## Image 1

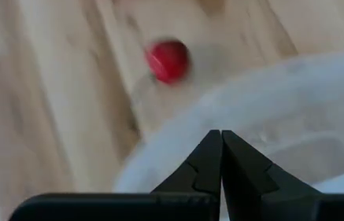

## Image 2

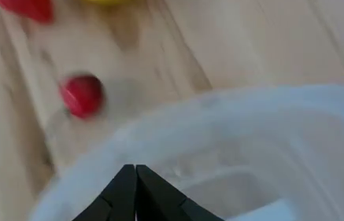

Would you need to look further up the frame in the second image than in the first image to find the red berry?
no
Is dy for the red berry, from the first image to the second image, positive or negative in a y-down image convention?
positive
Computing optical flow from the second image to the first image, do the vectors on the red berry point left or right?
right
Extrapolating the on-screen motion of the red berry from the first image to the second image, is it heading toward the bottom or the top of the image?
the bottom
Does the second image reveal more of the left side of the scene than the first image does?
no
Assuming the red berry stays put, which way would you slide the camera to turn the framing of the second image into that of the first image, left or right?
left
